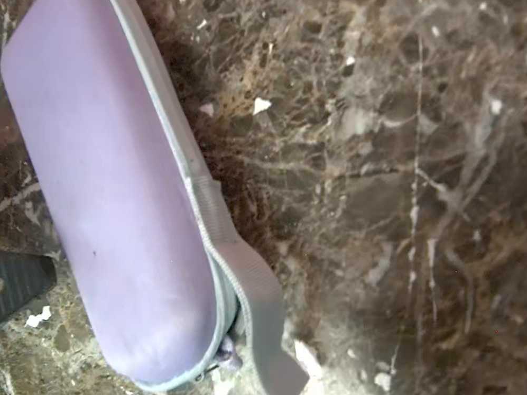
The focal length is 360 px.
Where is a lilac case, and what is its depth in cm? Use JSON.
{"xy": [165, 267], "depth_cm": 12.8}
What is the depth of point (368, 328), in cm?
13.2
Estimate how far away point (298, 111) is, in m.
0.144
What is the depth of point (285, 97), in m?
0.147
